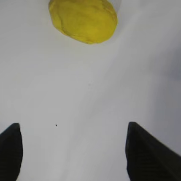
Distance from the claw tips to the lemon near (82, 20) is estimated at 0.113 m.
